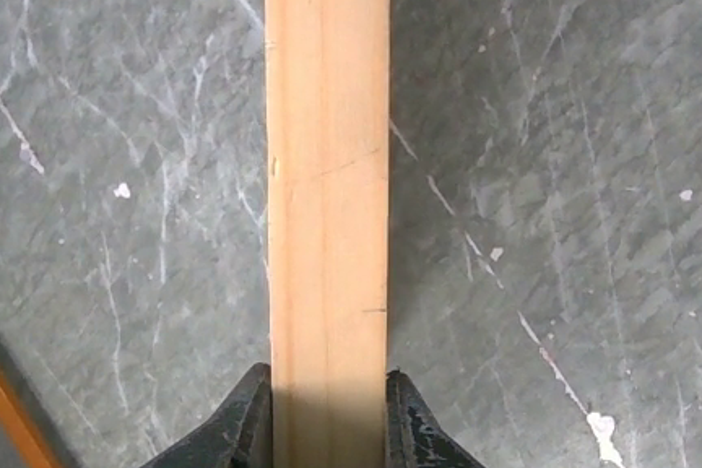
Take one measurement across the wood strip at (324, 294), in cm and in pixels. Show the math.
Actual span: about 1.9 cm
Edges: (270, 294), (385, 294)
Apparent span = 385 - 270 = 115 px
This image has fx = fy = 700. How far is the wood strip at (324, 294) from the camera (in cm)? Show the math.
Distance from the camera = focal length * actual span / apparent span = 700 * 1.9 / 115 = 11.6 cm
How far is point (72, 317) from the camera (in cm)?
51.4
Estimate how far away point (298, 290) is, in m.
0.117
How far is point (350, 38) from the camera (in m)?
0.111
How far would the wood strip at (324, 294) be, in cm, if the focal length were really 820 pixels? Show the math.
Distance from the camera = focal length * actual span / apparent span = 820 * 1.9 / 115 = 13.5 cm
